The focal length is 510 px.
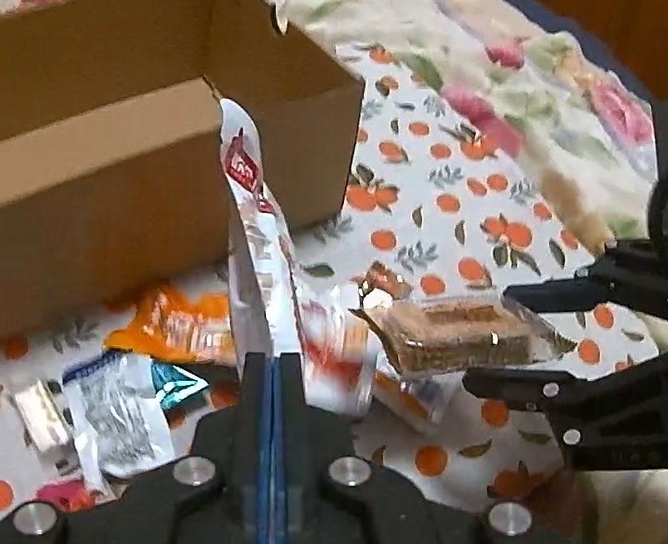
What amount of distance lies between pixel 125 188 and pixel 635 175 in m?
0.57

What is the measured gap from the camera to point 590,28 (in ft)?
4.00

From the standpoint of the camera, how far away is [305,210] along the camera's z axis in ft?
1.23

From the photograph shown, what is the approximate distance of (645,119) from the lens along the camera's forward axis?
2.035 ft

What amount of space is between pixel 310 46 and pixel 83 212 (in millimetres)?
196

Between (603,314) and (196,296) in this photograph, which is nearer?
(196,296)

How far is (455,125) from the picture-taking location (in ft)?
1.65

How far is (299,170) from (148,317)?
0.14 m

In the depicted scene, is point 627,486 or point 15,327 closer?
point 15,327

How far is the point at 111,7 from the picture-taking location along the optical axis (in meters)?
0.38

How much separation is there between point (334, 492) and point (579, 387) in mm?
159

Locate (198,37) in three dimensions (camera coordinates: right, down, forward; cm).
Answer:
(-13.1, -23.3, 45.7)

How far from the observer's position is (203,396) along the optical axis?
0.30 m

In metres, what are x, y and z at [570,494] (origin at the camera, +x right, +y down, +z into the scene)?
(0.173, 0.160, 0.316)

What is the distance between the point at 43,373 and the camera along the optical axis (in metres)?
0.29

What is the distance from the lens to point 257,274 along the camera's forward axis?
0.15 meters

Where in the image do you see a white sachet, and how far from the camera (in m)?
(115, 419), 0.264 m

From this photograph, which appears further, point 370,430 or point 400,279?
point 400,279

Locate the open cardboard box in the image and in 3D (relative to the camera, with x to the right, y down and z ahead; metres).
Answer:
(115,161), at (-0.110, -0.055, 0.238)
